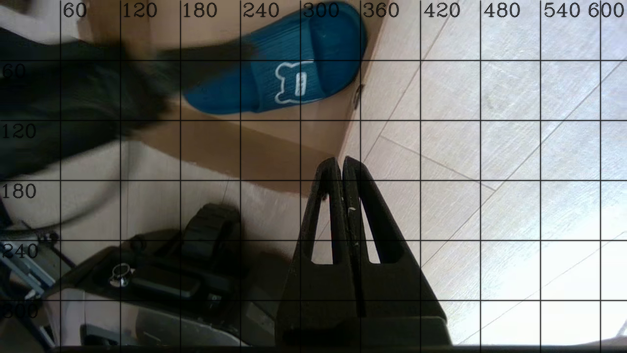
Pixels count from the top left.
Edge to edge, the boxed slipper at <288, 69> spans 10.0 centimeters.
